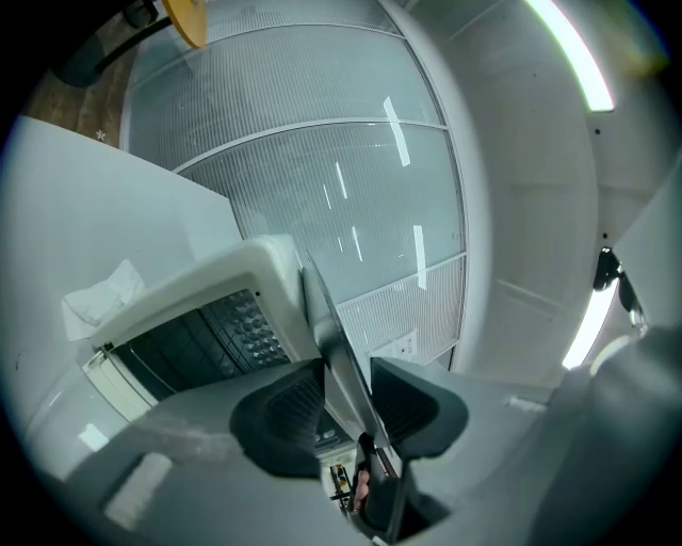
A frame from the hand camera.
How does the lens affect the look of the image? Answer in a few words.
Fisheye distortion with dark corners.
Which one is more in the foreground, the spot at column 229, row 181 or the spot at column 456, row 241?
the spot at column 229, row 181
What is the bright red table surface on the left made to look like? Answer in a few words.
The table surface is white, not red.
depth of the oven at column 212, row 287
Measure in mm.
87 millimetres
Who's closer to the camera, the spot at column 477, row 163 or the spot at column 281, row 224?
the spot at column 281, row 224
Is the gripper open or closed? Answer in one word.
Closed
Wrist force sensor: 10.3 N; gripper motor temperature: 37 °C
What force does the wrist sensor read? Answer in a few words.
10.3 N
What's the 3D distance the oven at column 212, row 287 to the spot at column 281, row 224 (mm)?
811 millimetres
